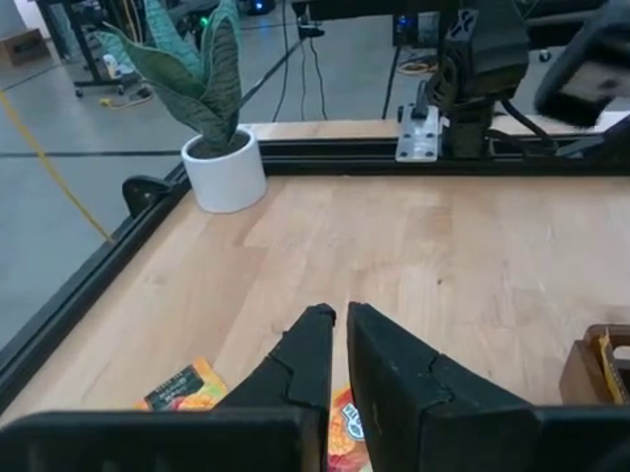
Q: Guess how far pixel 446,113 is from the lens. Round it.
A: 50 cm
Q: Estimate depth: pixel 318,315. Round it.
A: 10 cm
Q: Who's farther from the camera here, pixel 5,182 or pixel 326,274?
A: pixel 5,182
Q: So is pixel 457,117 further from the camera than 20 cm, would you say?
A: yes
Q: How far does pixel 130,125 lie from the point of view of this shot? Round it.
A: 338 cm
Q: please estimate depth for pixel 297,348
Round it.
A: 8 cm
